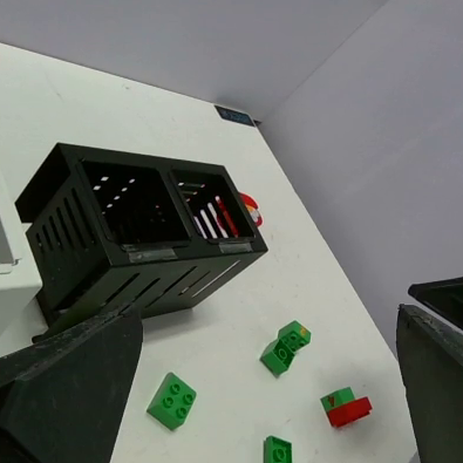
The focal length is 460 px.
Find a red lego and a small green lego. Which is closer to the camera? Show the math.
Red lego: pixel (358, 409), depth ≈ 61.0 cm
Small green lego: pixel (170, 404), depth ≈ 41.7 cm
Depths: 41.7 < 61.0
Closer to the camera: small green lego
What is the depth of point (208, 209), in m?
0.49
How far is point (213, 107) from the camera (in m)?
0.85
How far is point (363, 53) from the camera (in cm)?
87.6
